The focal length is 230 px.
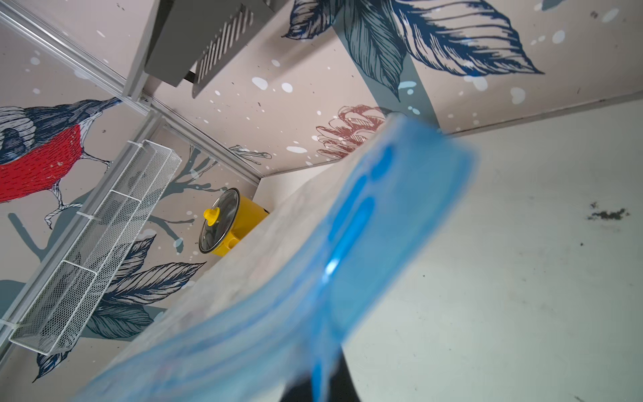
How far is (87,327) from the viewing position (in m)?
0.54

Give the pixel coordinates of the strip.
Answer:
(351, 222)

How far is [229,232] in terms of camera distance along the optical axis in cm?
52.7

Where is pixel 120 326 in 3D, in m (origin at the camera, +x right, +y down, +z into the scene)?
(-0.517, 0.309, 0.584)

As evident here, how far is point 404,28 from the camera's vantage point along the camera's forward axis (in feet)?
1.04

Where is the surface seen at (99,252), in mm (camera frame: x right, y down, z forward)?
(-508, 116, 520)

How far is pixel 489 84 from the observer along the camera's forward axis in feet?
1.12

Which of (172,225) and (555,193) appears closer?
(555,193)

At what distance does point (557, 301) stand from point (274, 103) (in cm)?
54.7

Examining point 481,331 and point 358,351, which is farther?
point 358,351

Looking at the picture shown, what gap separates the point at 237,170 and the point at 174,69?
0.56 meters

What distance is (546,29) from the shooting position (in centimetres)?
27.2

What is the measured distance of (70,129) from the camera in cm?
53.2

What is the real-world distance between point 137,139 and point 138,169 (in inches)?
2.88

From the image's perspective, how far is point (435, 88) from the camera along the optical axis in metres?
0.37

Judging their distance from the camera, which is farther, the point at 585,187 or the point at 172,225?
the point at 172,225

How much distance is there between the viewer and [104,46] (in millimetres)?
501

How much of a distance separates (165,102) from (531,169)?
2.691 ft
